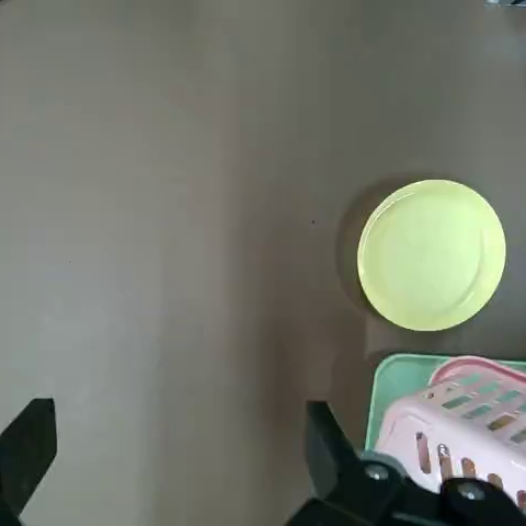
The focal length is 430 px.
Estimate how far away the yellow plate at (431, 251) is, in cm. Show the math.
Real span ≈ 18.5 cm
Edge pixels: (431, 180), (431, 330)
Span in the image = 330 - 180 = 150 px
Distance from the camera = focal length * real span / span in the image = 430 * 18.5 / 150 = 53.0 cm
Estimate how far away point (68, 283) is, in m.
0.52
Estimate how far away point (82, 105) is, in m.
0.50
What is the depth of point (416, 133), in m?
0.51
